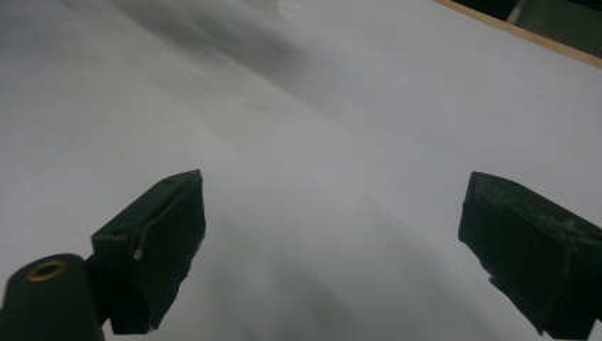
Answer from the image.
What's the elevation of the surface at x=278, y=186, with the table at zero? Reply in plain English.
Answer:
It's 0.0 cm up.
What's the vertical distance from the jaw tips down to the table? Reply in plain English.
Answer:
The tips are 4.9 cm up.
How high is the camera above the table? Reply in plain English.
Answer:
The camera is at 13.8 cm.
